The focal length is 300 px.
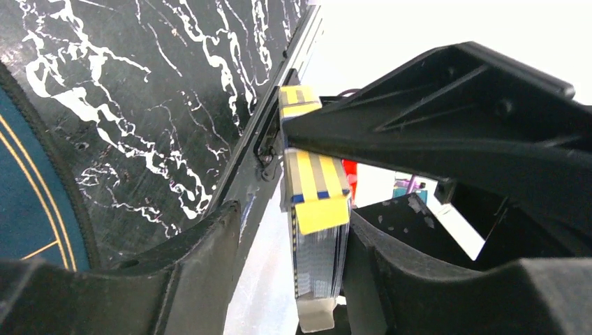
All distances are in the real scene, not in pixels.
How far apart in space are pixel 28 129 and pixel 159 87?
0.11 m

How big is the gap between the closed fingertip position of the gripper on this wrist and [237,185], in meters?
0.28

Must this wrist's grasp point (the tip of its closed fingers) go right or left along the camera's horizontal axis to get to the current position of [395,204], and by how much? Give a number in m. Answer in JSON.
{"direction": "right", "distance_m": 0.064}

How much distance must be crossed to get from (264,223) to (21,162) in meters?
0.37

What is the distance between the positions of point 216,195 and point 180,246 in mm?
288

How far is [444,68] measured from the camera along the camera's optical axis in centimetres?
12.8

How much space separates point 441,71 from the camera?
12.9 centimetres

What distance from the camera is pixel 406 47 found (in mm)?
669

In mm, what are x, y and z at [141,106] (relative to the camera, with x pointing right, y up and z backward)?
(-123, 53, -247)

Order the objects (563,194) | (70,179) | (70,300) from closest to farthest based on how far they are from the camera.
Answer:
(70,300)
(563,194)
(70,179)

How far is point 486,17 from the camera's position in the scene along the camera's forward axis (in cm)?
57.5

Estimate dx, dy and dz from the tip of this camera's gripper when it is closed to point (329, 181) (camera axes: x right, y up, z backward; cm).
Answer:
(1.6, 1.4, 4.4)

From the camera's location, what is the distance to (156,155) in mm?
269

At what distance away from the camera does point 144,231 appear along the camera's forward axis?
0.27 metres

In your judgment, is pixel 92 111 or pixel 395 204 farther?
pixel 92 111

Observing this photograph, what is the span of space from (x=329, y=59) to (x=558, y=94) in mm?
708

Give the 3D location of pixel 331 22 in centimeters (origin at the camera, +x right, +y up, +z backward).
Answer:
(9.2, 32.9, -67.0)

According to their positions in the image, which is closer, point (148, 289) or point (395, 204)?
point (148, 289)

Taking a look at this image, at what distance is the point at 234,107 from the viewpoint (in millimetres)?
383

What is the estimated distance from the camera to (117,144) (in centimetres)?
23.1

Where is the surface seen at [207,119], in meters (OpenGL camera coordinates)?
(-0.091, 0.056, -0.333)

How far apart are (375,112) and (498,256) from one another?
8.6 centimetres

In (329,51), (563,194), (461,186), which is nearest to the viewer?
(563,194)

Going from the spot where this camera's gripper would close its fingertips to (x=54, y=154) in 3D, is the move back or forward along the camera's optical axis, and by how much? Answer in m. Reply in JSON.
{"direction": "forward", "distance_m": 0.034}

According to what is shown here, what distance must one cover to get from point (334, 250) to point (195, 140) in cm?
24.5

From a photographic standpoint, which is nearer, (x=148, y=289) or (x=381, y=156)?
(x=148, y=289)

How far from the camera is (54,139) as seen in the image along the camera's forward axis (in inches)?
7.24
